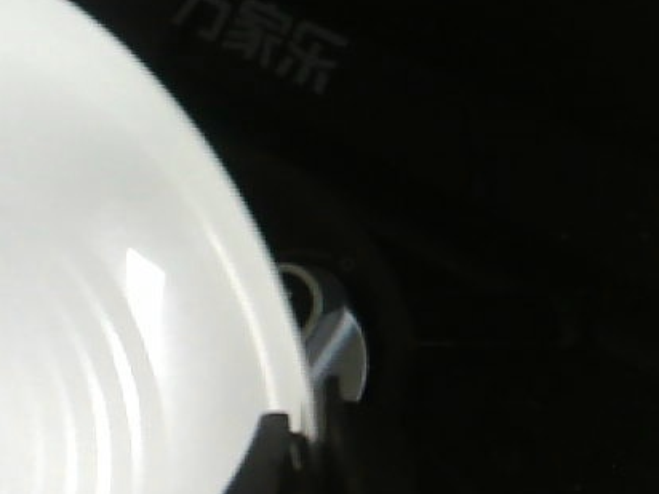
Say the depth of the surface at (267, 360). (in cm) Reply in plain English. From where the picture was taken, the surface at (267, 360) is about 11.5 cm away.
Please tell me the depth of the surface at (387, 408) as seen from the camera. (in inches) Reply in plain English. The z-distance from the camera to the surface at (387, 408) is 7.2 in.
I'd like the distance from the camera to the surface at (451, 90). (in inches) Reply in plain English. Along the camera's viewing axis, the surface at (451, 90) is 7.3 in out.
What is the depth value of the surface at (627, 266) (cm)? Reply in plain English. The surface at (627, 266) sits 17.6 cm from the camera.
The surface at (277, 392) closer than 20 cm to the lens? yes
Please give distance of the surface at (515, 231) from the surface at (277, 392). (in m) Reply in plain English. A straight line from the surface at (515, 231) to the surface at (277, 392) would be 0.088 m long.
